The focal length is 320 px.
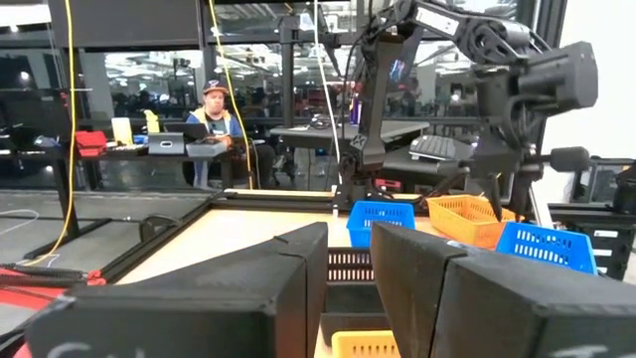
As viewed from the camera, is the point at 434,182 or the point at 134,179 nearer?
the point at 434,182

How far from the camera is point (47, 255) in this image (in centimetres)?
251.8

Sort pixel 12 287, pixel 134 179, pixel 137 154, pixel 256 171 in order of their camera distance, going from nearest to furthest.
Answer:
1. pixel 12 287
2. pixel 137 154
3. pixel 256 171
4. pixel 134 179

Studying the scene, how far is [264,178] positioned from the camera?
2.951 m

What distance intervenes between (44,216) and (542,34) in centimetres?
446.0

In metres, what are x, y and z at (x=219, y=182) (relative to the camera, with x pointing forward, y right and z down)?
(2.820, -0.893, 0.002)

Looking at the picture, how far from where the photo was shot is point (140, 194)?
3.709 m

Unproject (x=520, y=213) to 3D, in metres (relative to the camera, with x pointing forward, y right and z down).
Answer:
(0.755, 0.472, 0.074)

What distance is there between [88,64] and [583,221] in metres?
4.321

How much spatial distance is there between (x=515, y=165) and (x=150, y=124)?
265.7cm

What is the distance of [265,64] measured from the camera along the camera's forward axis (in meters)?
3.339

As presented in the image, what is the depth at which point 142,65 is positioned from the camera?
3.401 metres

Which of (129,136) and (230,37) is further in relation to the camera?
(230,37)

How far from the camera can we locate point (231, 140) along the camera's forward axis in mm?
2465

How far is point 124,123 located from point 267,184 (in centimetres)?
126.5

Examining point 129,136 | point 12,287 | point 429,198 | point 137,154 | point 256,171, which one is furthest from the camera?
point 256,171

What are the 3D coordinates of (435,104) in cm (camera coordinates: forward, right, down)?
(322.9, 115.6, -77.8)

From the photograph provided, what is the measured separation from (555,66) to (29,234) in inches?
156.78

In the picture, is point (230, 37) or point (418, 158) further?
point (230, 37)

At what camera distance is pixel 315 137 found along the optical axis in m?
1.255

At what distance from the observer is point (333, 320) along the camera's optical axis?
1.174 feet

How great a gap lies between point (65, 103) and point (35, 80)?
109.5cm

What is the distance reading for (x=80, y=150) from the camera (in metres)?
2.299
